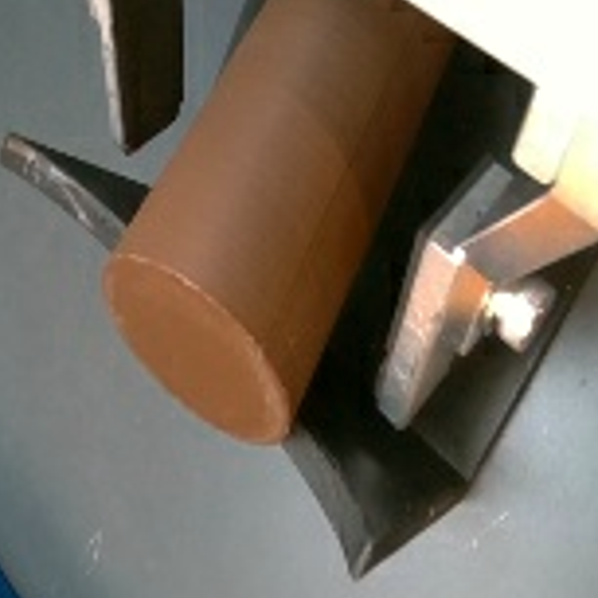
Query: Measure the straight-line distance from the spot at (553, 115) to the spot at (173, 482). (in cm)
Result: 15.8 cm
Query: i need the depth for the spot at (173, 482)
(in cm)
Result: 21.4 cm
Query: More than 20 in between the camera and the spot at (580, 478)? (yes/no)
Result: no
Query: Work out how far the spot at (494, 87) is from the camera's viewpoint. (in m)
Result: 0.167 m
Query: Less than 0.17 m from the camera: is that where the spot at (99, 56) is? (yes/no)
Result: no
